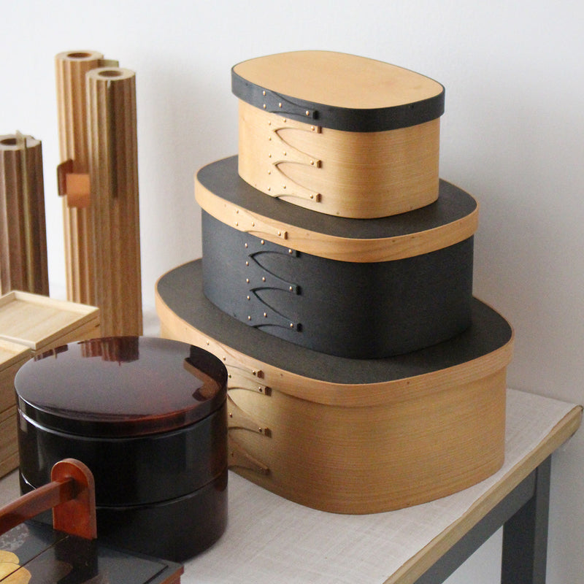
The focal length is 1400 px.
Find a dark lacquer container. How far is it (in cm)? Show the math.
Location: (337, 268)
Endpoints: (204, 244), (471, 292)
Size in pixels = sqrt((471 - 204)^2 + (292 - 244)^2) = 271 px
Real size: about 20.3 cm
Distance from the camera = focal length * real size / size in pixels = 1400 * 20.3 / 271 = 104.9 cm
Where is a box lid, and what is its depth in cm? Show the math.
Location: (335, 228)
Endpoints: (197, 200), (471, 235)
Size in pixels = sqrt((471 - 197)^2 + (235 - 200)^2) = 276 px
Real size: about 20.6 cm
Distance from the camera = focal length * real size / size in pixels = 1400 * 20.6 / 276 = 104.5 cm
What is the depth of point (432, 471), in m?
1.05
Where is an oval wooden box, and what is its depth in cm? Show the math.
Location: (352, 409)
Endpoints: (162, 333), (504, 444)
Size in pixels = sqrt((504 - 162)^2 + (444 - 333)^2) = 360 px
Real size: about 26.8 cm
Distance from the camera = focal length * real size / size in pixels = 1400 * 26.8 / 360 = 104.2 cm
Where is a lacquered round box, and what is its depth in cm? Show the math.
Location: (133, 437)
Endpoints: (52, 352), (223, 531)
Size in pixels = sqrt((223 - 52)^2 + (531 - 352)^2) = 248 px
Real size: about 16.9 cm
Distance from the camera = focal length * real size / size in pixels = 1400 * 16.9 / 248 = 95.4 cm
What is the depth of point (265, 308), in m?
1.08
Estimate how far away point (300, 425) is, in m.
1.03
